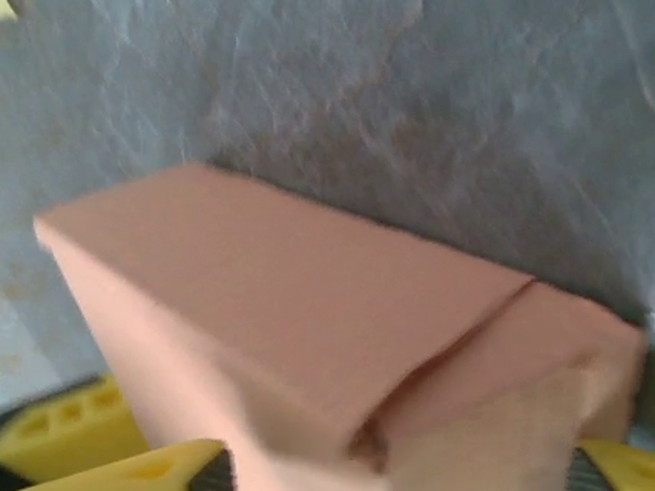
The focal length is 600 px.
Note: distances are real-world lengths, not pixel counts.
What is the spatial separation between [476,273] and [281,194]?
5.4 cm

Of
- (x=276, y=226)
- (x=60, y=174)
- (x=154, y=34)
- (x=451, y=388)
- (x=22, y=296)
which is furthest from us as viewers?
(x=22, y=296)

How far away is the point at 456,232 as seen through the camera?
100 mm

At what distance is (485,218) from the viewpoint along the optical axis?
9.3 cm

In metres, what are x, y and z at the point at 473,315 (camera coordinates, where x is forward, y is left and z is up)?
(0.085, -0.021, -0.010)

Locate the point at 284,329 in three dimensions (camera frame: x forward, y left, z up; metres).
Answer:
(0.091, 0.006, -0.012)

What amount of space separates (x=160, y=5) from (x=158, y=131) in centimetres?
4.1

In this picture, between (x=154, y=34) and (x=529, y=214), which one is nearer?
(x=529, y=214)

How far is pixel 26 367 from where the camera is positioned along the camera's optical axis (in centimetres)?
74.1

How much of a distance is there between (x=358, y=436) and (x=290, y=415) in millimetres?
12

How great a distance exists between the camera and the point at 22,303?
1.954 ft

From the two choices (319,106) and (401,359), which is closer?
(401,359)

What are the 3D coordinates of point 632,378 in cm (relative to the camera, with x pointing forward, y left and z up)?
(8.3, -4.5, -2.0)

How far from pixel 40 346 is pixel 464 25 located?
66.9 cm

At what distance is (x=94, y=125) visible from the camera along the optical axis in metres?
0.21

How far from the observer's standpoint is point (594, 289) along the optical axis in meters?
0.08

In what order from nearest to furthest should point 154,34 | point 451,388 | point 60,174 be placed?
point 451,388
point 154,34
point 60,174

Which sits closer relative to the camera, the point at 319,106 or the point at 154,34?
the point at 319,106

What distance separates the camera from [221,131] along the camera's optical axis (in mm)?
144

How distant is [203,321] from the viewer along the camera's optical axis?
3.83 inches

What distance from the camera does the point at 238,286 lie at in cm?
10.4

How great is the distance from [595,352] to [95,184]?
0.678 ft

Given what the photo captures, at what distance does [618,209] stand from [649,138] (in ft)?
0.04
